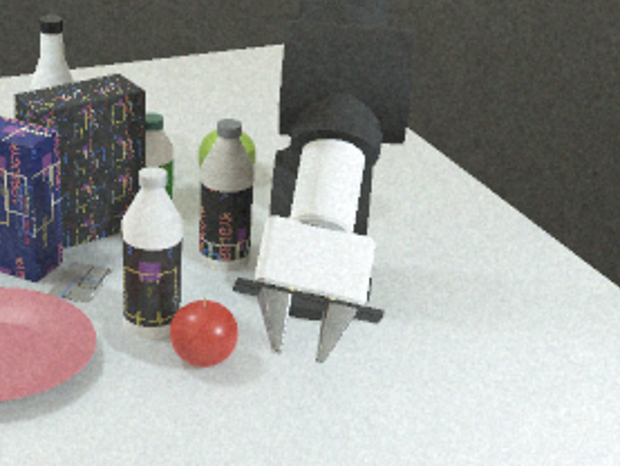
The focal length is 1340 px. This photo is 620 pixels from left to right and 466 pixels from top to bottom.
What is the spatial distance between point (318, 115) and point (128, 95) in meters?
0.542

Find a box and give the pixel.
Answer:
(14, 196)

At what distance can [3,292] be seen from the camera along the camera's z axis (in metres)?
1.537

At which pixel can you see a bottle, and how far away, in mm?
[227,202], 1609 mm

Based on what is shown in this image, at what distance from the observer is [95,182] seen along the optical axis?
1665 mm

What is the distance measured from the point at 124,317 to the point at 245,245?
0.673ft

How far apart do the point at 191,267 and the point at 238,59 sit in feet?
2.412

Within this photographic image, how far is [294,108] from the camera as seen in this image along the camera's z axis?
3.837 feet

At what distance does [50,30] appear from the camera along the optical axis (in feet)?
5.713

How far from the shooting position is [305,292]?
1116 mm

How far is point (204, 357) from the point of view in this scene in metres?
1.431

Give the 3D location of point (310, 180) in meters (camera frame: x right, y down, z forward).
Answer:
(-0.001, -0.045, 1.144)

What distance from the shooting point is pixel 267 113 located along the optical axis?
210.7 centimetres

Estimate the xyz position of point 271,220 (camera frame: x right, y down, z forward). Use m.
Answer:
(-0.033, -0.010, 1.131)

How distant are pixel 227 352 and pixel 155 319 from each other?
0.105 m

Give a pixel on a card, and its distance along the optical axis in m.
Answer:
[81, 283], 1.604 m

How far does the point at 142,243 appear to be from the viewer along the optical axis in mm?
1451
